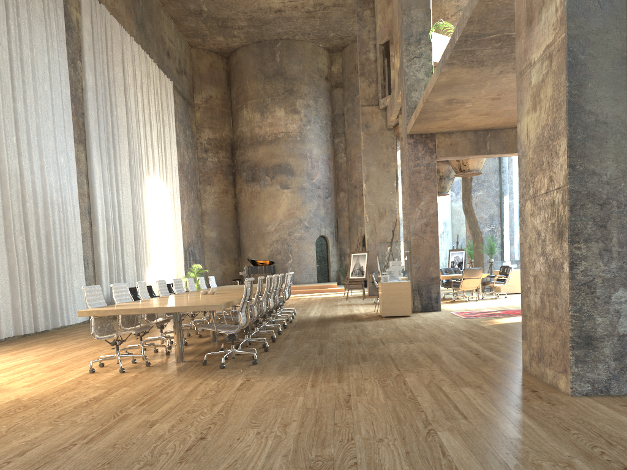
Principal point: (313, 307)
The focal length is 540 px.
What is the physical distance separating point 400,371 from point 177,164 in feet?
62.1

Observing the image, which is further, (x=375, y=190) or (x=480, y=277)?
(x=375, y=190)

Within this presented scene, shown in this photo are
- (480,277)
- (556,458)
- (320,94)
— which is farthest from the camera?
(320,94)

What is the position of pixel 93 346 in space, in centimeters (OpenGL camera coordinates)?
(-362, -63, -885)

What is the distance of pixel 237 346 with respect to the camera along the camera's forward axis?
7.73 metres

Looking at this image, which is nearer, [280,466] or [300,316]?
[280,466]

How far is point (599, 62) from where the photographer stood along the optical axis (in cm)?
401

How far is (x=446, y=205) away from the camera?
84.8 ft

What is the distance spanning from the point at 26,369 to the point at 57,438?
3513 mm

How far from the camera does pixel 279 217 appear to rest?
82.7 ft

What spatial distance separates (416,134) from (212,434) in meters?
9.57

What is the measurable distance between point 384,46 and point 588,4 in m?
16.8

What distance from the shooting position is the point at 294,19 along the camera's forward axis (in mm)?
22734

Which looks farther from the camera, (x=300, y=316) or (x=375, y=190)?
(x=375, y=190)

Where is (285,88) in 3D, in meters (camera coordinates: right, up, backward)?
(-1.28, 10.09, -24.76)

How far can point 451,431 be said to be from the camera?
350 cm

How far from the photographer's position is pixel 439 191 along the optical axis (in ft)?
67.5

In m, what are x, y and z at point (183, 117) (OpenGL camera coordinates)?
(-5.61, 8.25, -23.30)

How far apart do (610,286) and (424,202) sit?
785 centimetres

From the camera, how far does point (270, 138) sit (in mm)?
24968

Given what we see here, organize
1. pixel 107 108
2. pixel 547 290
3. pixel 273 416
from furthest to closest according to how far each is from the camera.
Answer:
pixel 107 108 → pixel 547 290 → pixel 273 416

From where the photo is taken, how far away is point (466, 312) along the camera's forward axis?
36.8 ft

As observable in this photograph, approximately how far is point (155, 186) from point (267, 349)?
43.4 feet
